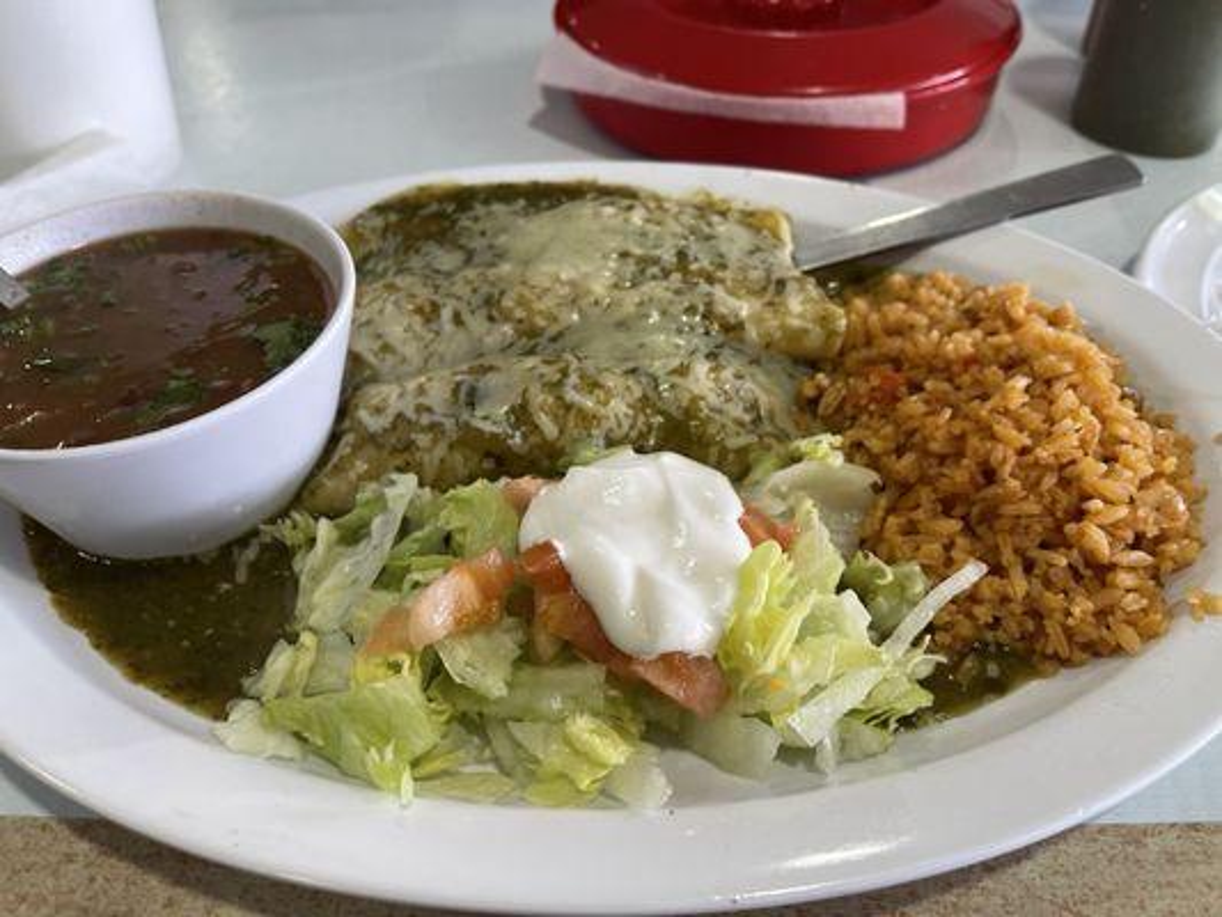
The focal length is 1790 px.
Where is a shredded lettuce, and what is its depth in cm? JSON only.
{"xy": [567, 711], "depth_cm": 33.3}
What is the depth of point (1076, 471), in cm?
36.2
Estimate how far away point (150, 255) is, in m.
0.393
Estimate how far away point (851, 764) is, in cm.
33.3
